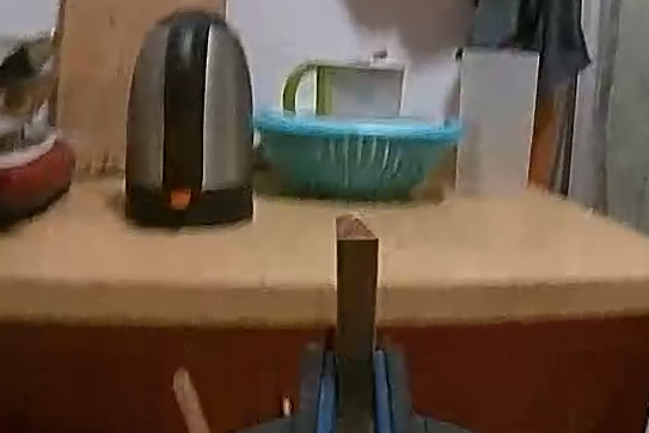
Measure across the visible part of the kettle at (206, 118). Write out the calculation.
Real size ≈ 13.9 cm
Edge pixels: (127, 118), (252, 118)
Size in pixels = 252 − 127 = 125 px
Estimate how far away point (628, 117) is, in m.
1.585
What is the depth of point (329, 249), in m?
0.742
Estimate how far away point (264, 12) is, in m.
1.147
